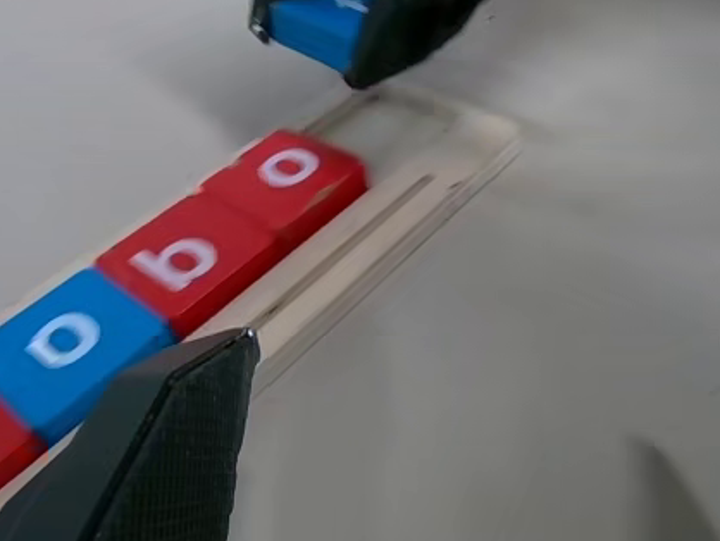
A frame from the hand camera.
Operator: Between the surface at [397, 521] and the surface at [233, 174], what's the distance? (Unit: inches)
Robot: It's about 3.7 in.
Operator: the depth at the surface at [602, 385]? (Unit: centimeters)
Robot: Roughly 12.3 cm from the viewpoint.
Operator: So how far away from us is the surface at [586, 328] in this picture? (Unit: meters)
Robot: Maybe 0.134 m.
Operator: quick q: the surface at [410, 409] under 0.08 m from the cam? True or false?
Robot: false
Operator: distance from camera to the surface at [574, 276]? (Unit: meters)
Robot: That's 0.145 m.
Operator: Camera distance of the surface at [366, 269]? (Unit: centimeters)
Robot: It's roughly 15.3 cm from the lens.
